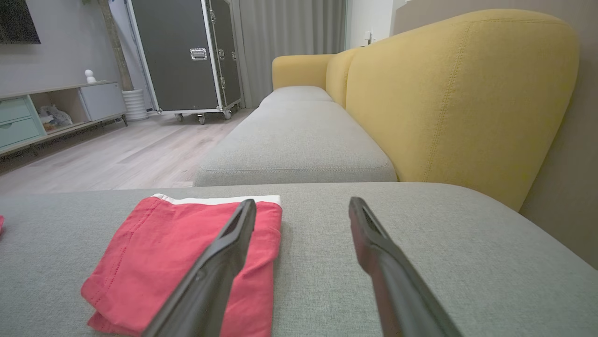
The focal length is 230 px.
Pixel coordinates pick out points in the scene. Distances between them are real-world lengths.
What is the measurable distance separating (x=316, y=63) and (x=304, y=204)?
2.509 meters

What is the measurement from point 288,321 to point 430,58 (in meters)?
0.602

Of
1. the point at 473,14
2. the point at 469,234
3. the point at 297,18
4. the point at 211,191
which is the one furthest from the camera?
the point at 297,18

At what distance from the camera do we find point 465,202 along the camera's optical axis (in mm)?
372

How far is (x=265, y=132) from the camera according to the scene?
765 mm

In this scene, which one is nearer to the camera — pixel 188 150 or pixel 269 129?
pixel 269 129

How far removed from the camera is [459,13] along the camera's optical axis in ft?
2.797

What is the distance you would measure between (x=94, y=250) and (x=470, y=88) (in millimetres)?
675

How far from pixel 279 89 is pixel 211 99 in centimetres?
72.3

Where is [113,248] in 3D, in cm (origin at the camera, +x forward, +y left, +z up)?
(21.5, 17.7, -5.8)

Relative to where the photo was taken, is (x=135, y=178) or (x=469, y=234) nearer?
(x=469, y=234)

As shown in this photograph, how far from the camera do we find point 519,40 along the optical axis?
1.363ft

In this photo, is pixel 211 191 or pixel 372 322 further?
pixel 211 191

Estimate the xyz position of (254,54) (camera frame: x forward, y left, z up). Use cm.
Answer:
(321.5, 63.4, 187.0)

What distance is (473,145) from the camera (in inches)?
19.77

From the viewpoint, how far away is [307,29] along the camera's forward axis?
121.01 inches

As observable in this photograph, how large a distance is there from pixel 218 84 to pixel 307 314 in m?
2.609

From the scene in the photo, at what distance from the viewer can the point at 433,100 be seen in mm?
504

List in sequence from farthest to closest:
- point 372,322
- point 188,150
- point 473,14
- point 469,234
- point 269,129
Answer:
point 188,150, point 269,129, point 473,14, point 469,234, point 372,322

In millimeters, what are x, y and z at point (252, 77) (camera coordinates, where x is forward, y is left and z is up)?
(3347, 685, 1598)

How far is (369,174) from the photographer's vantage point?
593mm

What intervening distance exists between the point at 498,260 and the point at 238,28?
3.748m

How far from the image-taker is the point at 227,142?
72.5cm
